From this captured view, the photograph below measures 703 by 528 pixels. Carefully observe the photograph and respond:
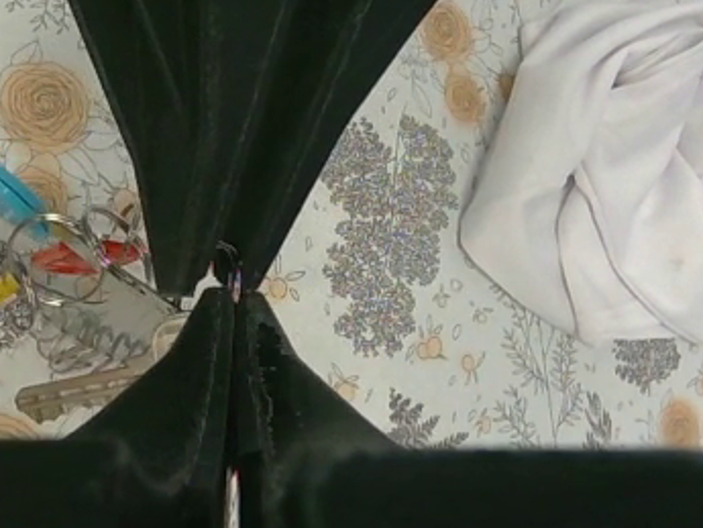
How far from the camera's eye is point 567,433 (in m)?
0.470

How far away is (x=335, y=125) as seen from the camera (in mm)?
148

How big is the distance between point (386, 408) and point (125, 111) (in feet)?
0.889

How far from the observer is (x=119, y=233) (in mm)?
332

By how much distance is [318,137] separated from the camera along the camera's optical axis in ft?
0.482

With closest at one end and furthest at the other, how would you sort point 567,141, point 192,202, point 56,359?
point 192,202, point 56,359, point 567,141

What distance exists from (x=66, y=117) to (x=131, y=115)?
18.4 centimetres

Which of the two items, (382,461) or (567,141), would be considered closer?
(382,461)

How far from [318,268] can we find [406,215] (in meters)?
0.063

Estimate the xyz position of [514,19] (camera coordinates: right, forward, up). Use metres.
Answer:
(0.097, 0.487, 0.147)

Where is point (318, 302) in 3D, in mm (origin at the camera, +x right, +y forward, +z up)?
(-16, 386, -18)

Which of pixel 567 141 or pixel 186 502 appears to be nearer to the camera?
pixel 186 502

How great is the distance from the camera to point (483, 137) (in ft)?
1.509

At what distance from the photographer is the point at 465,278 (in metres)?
0.440

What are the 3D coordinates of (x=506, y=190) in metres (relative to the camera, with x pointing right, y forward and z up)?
(0.079, 0.425, 0.038)

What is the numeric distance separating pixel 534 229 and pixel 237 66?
0.338 meters

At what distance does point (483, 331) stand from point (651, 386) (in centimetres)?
13.7

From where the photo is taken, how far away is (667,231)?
1.661 ft

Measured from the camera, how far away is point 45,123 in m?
0.317

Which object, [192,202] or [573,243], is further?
[573,243]

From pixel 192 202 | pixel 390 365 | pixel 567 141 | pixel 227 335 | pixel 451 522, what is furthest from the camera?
pixel 567 141

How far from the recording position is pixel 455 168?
445mm

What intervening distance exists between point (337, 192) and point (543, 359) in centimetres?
15.8
